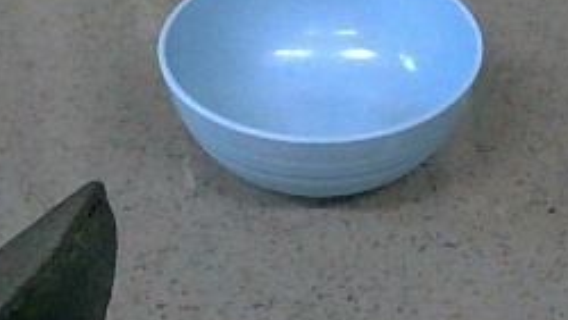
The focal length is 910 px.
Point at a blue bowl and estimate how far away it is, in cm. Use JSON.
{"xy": [316, 71], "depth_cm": 43.4}
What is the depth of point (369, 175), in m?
0.344
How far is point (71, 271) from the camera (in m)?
0.087
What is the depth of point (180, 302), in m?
0.329
